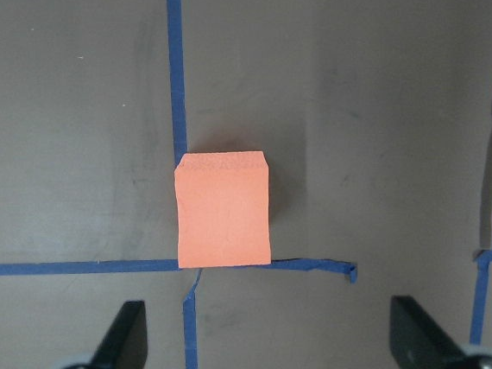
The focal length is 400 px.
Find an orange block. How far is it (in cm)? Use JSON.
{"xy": [221, 187], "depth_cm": 24.9}
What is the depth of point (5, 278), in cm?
31.8
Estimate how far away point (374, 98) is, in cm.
29.4
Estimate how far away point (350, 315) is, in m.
0.329
